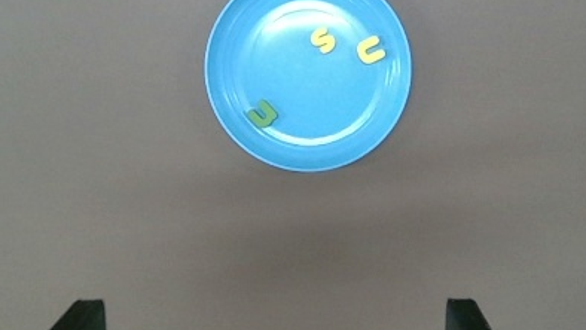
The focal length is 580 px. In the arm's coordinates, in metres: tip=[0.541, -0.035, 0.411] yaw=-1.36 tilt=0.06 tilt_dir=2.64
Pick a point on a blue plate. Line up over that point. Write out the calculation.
Blue plate: at (307, 64)
Spot straight below the gripper: (321, 100)
Offset right in the image ~ -0.014 m
Offset up in the image ~ 0.035 m
Image right, in the arm's axes = (cos(yaw), sin(yaw)) = (cos(-1.36), sin(-1.36)) = (0.209, -0.978)
Image up, in the arm's axes = (-sin(yaw), cos(yaw)) = (0.978, 0.209)
Move = offset right * image right + offset up * image up = -0.014 * (0.209, -0.978) + 0.035 * (0.978, 0.209) = (0.031, 0.021) m
Goal = tip + move = (0.541, -0.035) + (0.031, 0.021) = (0.572, -0.014) m
Length of the move = sqrt(0.031**2 + 0.021**2) = 0.037 m
Lined up before the move (within 0.02 m)? 0.037 >= 0.02, so no
